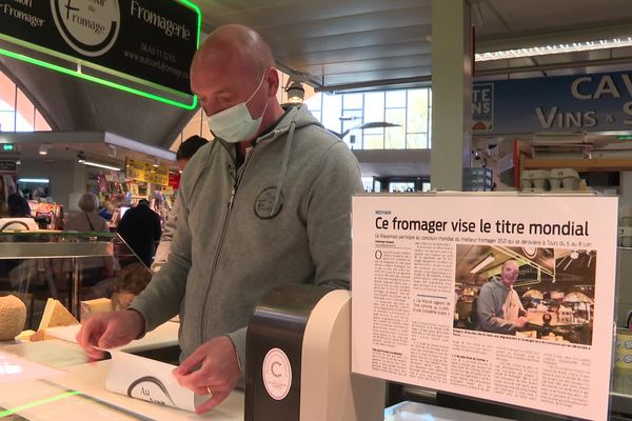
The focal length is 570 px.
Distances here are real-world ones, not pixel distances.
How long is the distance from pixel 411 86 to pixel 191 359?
9.21 m

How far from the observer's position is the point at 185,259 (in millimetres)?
1576

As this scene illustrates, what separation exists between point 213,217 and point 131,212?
461cm

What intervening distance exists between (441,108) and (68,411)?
156 inches

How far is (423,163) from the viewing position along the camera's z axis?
15.2 m

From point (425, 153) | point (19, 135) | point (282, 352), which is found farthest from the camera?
point (425, 153)

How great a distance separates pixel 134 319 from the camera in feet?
4.38

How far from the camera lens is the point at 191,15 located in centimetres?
394

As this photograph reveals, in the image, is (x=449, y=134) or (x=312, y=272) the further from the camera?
(x=449, y=134)

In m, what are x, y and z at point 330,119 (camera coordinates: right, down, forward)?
(0.48, -3.10, 19.39)

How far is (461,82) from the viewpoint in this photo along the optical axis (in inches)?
177

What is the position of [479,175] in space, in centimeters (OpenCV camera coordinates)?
(130, -28, 452)

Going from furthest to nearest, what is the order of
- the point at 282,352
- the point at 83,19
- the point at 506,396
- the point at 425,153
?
the point at 425,153, the point at 83,19, the point at 282,352, the point at 506,396

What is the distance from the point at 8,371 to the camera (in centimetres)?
131

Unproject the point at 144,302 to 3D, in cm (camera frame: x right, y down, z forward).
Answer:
(-42, 23, 142)

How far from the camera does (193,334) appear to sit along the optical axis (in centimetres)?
139

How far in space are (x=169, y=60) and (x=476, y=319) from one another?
3.48 meters

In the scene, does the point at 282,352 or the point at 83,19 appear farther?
the point at 83,19

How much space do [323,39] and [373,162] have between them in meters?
9.41

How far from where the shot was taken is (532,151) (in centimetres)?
378

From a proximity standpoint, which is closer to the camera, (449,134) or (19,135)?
(449,134)

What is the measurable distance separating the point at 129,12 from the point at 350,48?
141 inches

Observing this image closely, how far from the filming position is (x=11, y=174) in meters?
10.2
